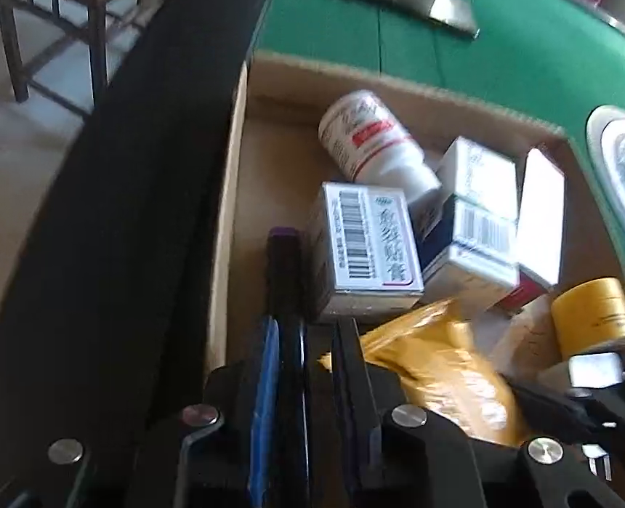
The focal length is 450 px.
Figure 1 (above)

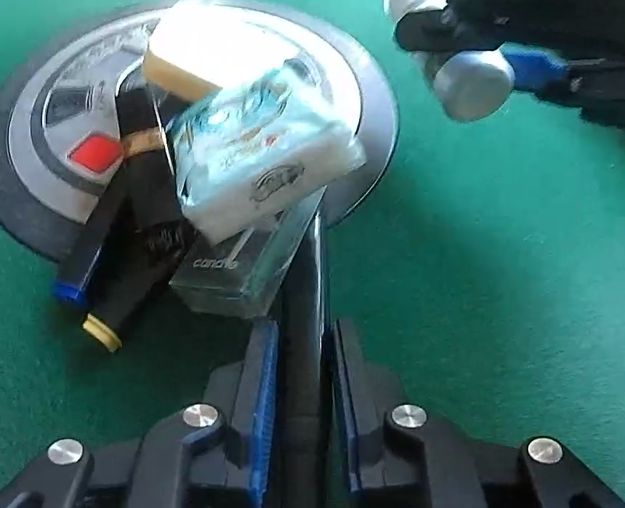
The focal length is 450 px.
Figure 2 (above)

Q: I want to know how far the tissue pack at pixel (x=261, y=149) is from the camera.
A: 14.3 cm
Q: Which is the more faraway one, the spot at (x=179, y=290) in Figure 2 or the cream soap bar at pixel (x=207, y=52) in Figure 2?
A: the cream soap bar at pixel (x=207, y=52) in Figure 2
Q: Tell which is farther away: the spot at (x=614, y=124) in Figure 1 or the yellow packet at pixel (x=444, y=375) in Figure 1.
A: the spot at (x=614, y=124) in Figure 1
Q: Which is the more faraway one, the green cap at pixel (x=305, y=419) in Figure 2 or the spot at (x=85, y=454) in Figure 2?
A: the green cap at pixel (x=305, y=419) in Figure 2
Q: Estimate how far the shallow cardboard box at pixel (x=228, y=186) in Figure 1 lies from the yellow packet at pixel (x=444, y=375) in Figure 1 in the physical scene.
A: 10.0 cm
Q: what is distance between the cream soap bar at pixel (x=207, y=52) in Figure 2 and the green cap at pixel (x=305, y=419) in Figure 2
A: 17.3 cm
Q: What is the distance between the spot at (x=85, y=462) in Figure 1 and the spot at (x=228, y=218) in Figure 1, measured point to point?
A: 10.8 cm
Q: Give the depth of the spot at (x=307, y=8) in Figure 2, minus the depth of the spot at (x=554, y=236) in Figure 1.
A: 10.5 cm
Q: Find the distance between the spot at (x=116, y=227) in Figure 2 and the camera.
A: 15.9 cm
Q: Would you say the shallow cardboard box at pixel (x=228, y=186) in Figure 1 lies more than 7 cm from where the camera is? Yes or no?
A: yes
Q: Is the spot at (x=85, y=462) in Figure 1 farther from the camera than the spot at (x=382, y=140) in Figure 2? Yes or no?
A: no
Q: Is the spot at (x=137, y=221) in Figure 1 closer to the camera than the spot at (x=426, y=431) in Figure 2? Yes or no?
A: no
